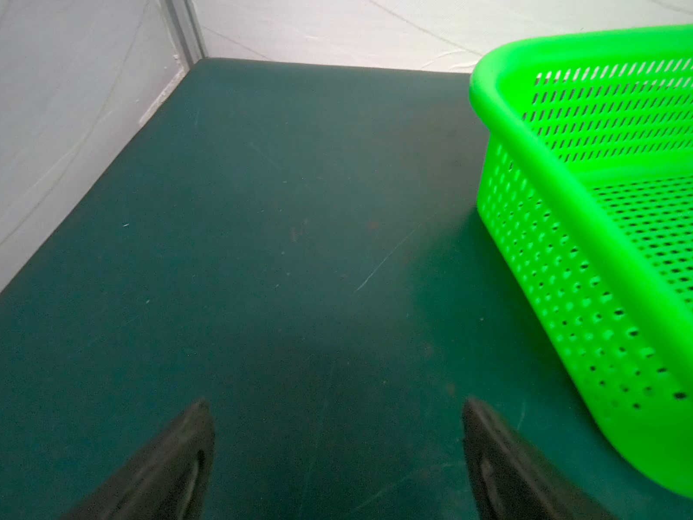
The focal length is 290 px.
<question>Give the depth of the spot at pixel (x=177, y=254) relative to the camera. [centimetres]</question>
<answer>21.3 centimetres</answer>
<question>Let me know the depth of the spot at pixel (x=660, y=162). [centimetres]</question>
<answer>25.3 centimetres</answer>
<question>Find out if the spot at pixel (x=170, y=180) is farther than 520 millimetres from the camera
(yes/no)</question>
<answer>No</answer>
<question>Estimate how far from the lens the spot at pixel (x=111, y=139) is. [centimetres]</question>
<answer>31.2 centimetres</answer>
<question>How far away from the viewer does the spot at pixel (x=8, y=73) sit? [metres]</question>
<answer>0.226 metres</answer>
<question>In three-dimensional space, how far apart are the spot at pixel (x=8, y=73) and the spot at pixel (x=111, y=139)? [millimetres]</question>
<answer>90 millimetres</answer>
